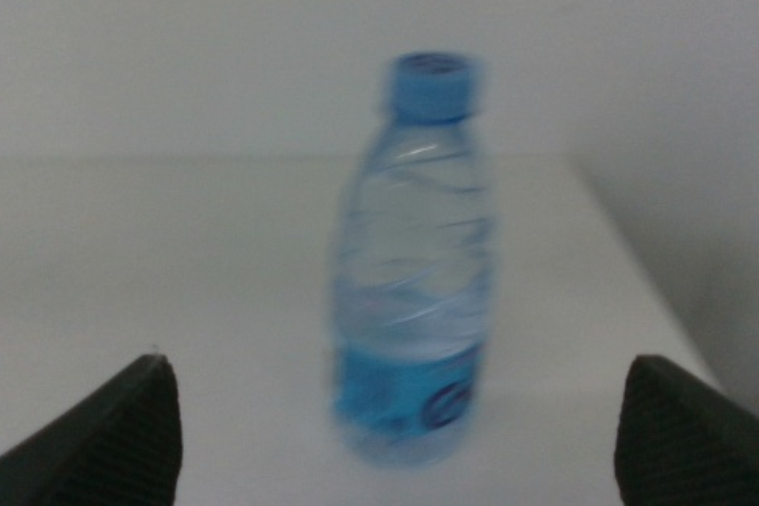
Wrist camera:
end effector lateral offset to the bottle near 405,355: Right 1.1cm
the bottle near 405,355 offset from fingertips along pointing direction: 14.2cm
